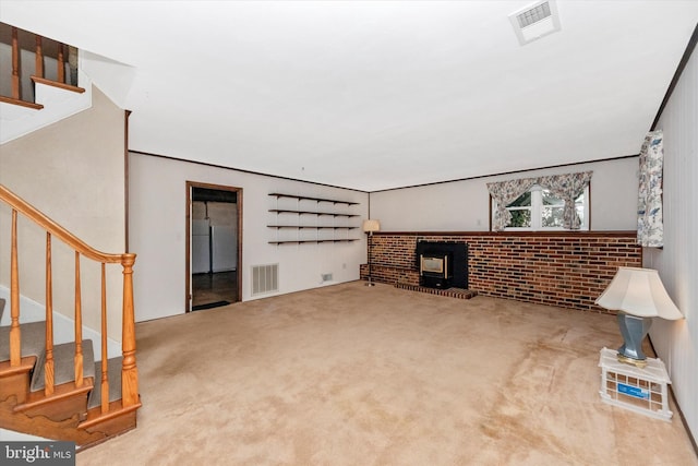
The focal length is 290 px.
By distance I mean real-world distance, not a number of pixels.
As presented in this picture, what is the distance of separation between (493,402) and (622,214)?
13.8 ft

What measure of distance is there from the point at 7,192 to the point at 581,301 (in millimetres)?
6314

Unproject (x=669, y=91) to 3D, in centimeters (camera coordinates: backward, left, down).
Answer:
(-232, -255, -113)

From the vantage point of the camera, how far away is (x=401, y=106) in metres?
2.60

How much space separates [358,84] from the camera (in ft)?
7.21

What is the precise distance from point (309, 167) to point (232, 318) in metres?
2.63

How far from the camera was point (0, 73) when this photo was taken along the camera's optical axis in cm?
270

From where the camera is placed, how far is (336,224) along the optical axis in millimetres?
6898

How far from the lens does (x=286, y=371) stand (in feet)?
8.27

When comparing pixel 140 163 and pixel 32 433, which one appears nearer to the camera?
pixel 32 433

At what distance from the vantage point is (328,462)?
1.53 meters

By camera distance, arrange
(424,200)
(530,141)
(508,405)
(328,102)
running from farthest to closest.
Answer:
1. (424,200)
2. (530,141)
3. (328,102)
4. (508,405)

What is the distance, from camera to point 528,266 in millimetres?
5074

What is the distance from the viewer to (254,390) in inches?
87.8

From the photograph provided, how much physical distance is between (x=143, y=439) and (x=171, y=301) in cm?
294

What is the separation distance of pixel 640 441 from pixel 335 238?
5624mm

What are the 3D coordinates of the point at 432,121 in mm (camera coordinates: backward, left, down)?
(-2963, -848, -1130)

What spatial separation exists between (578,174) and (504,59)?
3887 millimetres

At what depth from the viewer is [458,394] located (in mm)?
2170

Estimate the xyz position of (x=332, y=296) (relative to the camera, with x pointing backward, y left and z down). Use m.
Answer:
(-5.49, 0.32, 1.19)

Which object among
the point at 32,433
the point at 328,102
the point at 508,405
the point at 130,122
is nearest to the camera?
the point at 32,433

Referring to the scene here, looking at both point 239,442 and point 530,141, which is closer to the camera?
point 239,442

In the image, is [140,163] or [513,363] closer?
[513,363]
